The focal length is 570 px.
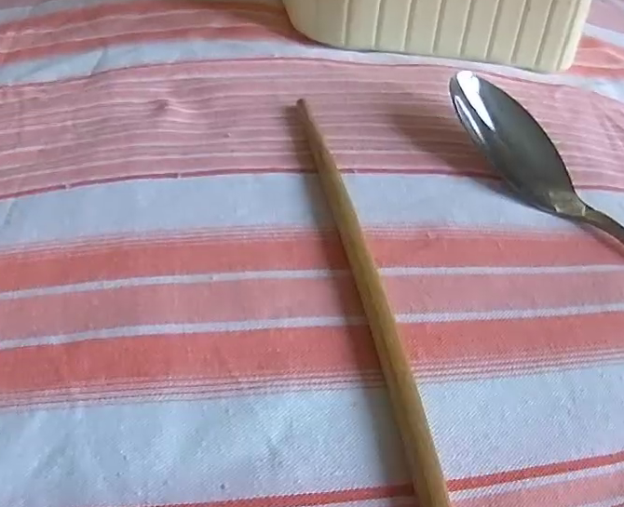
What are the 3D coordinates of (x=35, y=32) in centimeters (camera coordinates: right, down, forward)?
(-13.7, -12.3, 26.3)

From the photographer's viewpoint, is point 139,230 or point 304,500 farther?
point 139,230

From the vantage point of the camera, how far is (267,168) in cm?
18.7

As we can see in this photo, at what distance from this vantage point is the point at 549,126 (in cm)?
23.8

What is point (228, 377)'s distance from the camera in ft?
0.42

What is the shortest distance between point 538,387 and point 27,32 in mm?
283

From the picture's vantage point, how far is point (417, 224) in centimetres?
17.5

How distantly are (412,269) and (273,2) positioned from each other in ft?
0.69

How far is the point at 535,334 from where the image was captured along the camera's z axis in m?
0.15

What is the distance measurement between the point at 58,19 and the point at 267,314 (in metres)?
0.23

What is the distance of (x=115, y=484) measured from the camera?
10.5 centimetres

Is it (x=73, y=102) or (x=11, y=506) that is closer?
(x=11, y=506)

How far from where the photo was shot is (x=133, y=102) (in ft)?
0.69

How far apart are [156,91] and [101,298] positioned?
0.360 feet

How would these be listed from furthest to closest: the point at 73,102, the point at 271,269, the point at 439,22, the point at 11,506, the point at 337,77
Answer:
the point at 439,22 > the point at 337,77 > the point at 73,102 > the point at 271,269 > the point at 11,506

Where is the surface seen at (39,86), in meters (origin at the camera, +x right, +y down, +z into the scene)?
(-0.111, -0.076, 0.220)

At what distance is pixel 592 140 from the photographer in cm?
23.7

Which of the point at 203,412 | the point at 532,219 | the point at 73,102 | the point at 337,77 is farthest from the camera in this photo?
the point at 337,77

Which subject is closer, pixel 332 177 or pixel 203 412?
pixel 203 412

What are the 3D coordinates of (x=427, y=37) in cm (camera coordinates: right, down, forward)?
(5.9, -10.7, 26.6)

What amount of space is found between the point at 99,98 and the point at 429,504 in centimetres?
18.8

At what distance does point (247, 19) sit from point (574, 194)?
7.07 inches

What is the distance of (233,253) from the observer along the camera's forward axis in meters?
0.16
